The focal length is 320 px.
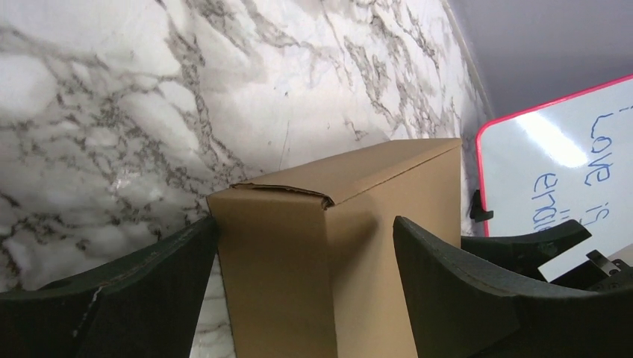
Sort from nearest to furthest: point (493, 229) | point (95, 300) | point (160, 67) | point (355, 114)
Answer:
point (95, 300) → point (160, 67) → point (355, 114) → point (493, 229)

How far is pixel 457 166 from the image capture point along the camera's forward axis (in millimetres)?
248

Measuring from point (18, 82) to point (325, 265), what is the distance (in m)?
0.116

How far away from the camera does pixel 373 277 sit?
15.2 centimetres

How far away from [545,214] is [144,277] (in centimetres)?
61.6

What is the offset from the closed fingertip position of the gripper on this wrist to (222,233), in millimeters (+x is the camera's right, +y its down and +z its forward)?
(-38, 5, 1)

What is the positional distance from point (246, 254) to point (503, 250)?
0.236m

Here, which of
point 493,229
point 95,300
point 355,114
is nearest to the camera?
point 95,300

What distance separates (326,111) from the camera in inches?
8.61

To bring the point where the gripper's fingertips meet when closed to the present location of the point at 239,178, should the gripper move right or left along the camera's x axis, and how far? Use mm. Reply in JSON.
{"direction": "left", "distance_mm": 33}

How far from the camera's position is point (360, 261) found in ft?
0.464

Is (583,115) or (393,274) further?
(583,115)

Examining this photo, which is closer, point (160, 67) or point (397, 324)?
point (160, 67)

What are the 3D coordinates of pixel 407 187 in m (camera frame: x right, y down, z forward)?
(0.048, 0.003, 0.176)

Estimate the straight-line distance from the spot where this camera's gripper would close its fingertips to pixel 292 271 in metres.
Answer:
0.024

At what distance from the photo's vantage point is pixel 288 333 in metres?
0.143

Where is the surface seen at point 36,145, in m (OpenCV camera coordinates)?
(-0.090, -0.012, 0.102)

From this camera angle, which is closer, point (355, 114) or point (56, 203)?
point (56, 203)

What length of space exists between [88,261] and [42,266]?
0.042 feet

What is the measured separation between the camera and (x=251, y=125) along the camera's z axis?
16.9 cm

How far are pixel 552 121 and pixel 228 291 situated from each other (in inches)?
19.80

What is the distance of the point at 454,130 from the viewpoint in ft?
1.461

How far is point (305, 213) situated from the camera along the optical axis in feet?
0.403

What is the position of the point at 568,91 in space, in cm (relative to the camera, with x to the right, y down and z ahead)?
(42.3, -15.6, 54.3)

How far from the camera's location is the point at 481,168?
0.484 metres

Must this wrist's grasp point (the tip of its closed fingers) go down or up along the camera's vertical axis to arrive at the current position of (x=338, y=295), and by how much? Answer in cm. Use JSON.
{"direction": "down", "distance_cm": 2.6}

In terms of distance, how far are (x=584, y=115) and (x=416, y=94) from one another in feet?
0.988
